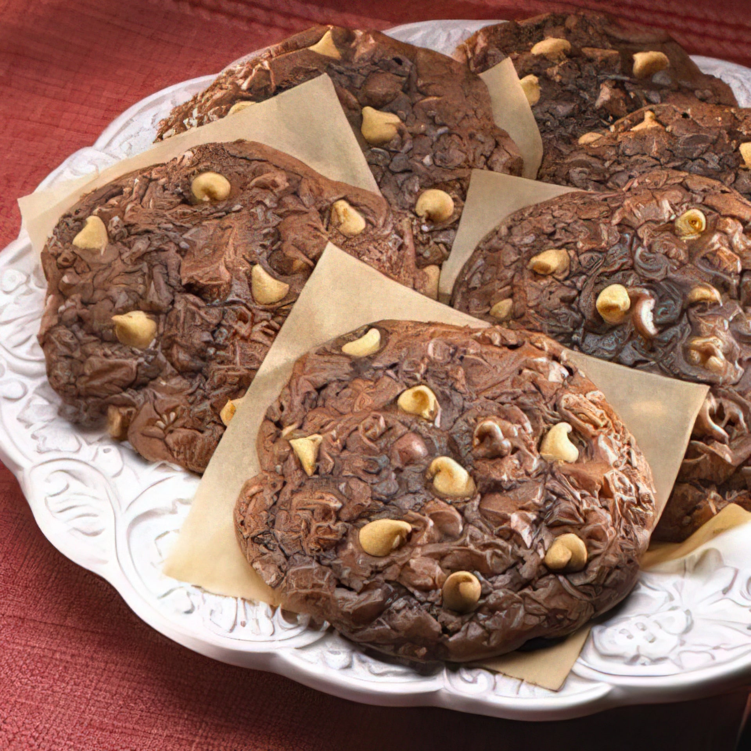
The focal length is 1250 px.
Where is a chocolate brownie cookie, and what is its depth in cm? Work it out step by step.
Position in the image: (445, 492)
Edges: (250, 480), (653, 510)
Span in pixels = √((653 − 250)² + (510 − 480)²) = 404 px
Physical span ≈ 8.2 cm
Distance = focal length × physical span ÷ span in pixels = 1250 × 8.2 ÷ 404 = 25.4 cm
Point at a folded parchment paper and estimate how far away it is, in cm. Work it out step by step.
Position in the image: (340, 315)
Edges: (216, 450), (704, 390)
Span in pixels = √((704 − 216)² + (450 − 390)²) = 492 px
Physical span ≈ 10.9 cm
Distance = focal length × physical span ÷ span in pixels = 1250 × 10.9 ÷ 492 = 27.7 cm
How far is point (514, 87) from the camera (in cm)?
33.4
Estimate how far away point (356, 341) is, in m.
0.277
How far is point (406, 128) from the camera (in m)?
0.319
